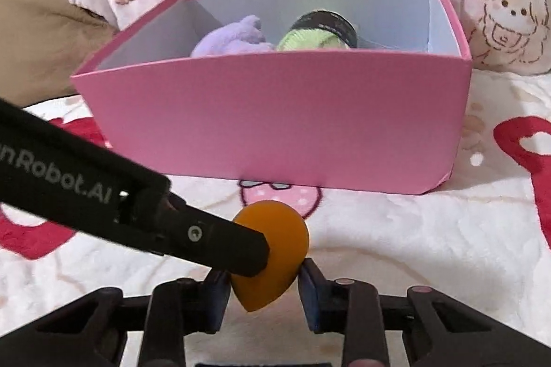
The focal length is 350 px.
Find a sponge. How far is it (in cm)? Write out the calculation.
Location: (283, 228)
Opposite edges: (268, 304), (273, 200)
Size in pixels = √((273 − 268)² + (304 − 200)²) = 104 px
Real size ≈ 4.1 cm
Depth = focal length × real size ÷ size in pixels = 350 × 4.1 ÷ 104 = 13.8 cm
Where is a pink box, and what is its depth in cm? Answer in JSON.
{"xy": [369, 118], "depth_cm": 21.5}
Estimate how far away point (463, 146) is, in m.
0.255
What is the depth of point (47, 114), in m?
0.490
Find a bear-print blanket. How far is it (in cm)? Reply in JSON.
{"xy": [530, 234], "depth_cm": 18.5}
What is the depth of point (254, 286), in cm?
12.6
